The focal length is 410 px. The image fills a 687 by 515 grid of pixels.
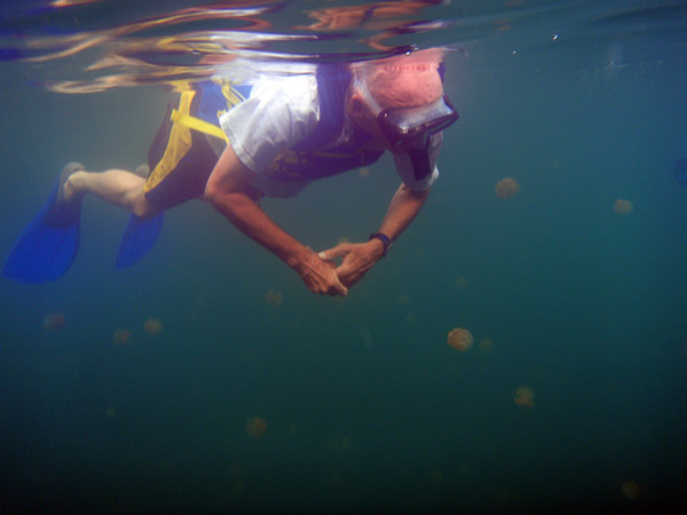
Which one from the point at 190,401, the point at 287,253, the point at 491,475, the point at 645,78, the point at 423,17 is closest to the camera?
the point at 287,253

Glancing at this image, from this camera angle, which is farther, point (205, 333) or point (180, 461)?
point (205, 333)

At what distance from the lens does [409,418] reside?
39.3 ft

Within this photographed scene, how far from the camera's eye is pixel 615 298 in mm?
42906

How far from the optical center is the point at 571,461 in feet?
31.1

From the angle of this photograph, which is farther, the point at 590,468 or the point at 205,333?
the point at 205,333

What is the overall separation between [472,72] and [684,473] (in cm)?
1141

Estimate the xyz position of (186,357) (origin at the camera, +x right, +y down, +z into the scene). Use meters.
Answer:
(-7.08, 4.51, 18.67)

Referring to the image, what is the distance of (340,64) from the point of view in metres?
6.29

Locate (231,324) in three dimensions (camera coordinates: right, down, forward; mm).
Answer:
(-5986, 3592, 22250)

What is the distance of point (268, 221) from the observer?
304 centimetres

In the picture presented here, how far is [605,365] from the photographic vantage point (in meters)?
15.6

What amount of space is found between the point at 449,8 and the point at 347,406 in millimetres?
11310

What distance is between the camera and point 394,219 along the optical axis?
383 cm

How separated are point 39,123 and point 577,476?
73.8ft

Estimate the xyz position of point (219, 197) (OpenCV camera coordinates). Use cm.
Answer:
(-89, -43, 296)

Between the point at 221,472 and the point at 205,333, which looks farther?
the point at 205,333

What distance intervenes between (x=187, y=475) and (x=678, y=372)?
1736 centimetres

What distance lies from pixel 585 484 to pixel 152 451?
1021cm

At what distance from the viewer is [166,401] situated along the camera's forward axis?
1442 centimetres

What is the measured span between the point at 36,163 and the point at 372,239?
40.2m

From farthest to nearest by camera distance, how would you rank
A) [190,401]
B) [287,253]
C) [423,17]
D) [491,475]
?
1. [190,401]
2. [491,475]
3. [423,17]
4. [287,253]

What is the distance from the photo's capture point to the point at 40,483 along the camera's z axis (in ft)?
33.4
